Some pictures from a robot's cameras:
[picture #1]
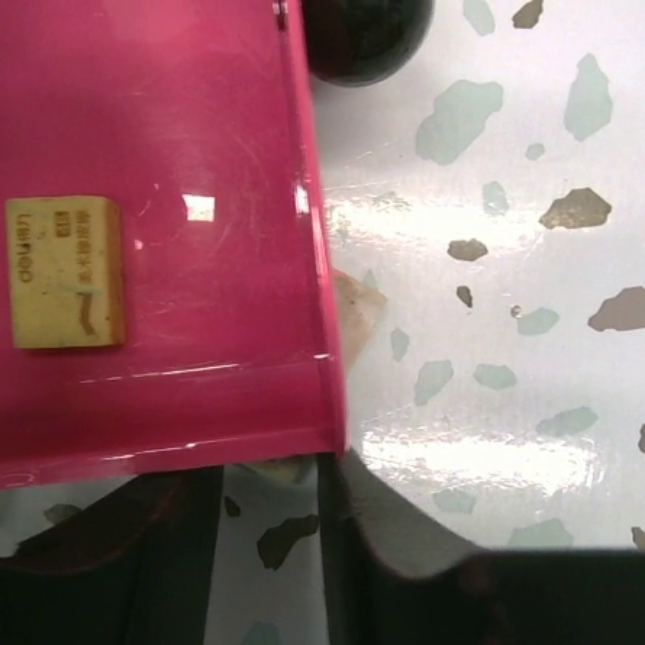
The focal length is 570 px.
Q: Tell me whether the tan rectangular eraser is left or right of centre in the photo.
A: left
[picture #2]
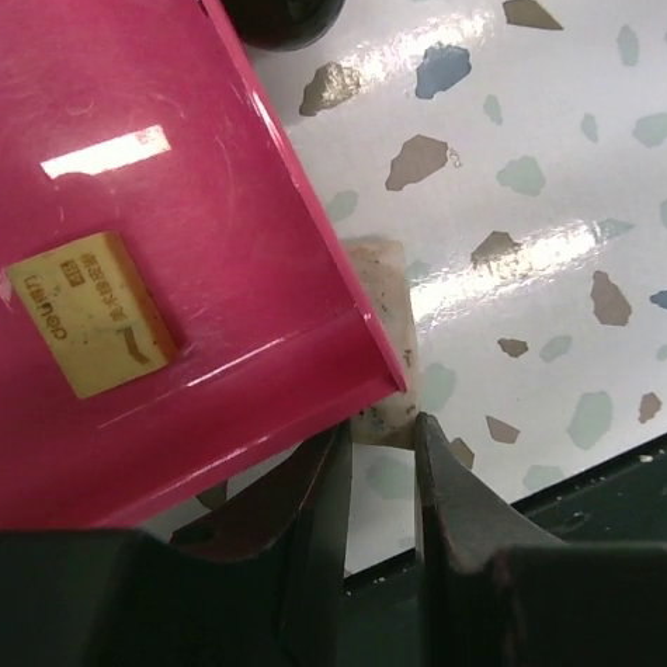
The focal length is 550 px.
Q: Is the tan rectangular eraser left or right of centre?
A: left
